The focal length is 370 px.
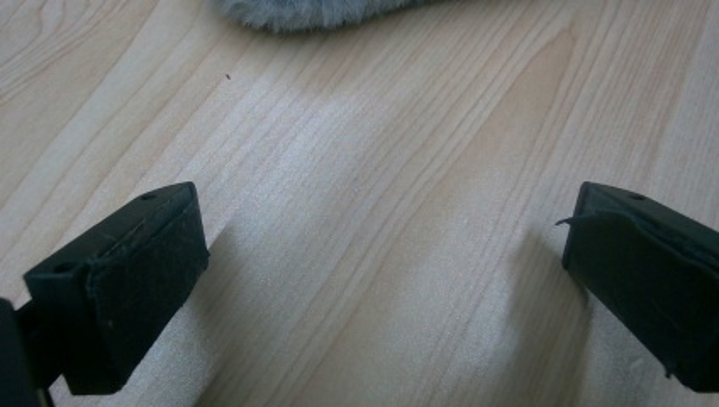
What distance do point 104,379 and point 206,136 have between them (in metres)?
0.072

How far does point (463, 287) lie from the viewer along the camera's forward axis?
0.093m

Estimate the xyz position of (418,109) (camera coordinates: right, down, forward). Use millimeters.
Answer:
(18, -29, 113)

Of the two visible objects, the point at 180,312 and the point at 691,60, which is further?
the point at 691,60

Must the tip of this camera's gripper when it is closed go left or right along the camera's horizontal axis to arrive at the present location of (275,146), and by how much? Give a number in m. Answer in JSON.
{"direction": "left", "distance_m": 0.034}

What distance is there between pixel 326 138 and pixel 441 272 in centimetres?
5.0

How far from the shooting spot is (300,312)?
9.0 cm

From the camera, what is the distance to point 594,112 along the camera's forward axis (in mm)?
113

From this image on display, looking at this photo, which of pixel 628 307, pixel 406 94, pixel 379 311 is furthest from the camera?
pixel 406 94

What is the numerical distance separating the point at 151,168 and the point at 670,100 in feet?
0.524

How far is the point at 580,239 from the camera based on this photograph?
0.079 meters

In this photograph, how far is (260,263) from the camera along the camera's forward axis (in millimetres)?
95

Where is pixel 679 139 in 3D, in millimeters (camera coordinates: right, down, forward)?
(96, -19, 110)

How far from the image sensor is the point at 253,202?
101 millimetres

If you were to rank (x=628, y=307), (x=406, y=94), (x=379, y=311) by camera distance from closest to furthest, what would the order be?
1. (x=628, y=307)
2. (x=379, y=311)
3. (x=406, y=94)

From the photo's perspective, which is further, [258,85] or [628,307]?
[258,85]

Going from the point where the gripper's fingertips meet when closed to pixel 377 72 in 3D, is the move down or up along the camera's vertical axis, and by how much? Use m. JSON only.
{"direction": "up", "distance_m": 0.044}

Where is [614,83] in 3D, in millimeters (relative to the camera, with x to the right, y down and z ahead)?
(82, -39, 118)

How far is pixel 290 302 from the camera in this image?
0.091 meters

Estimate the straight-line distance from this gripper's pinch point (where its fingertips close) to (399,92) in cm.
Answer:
3.7

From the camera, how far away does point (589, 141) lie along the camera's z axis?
0.109 metres

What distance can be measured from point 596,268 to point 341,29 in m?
0.104

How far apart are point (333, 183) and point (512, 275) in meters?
0.053

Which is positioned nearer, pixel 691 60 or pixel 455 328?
pixel 455 328

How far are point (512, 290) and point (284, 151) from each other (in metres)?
0.072

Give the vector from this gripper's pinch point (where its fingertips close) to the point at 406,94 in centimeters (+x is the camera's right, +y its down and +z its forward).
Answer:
(0.5, -3.6, 0.4)

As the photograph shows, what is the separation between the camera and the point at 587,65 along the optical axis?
0.121 m
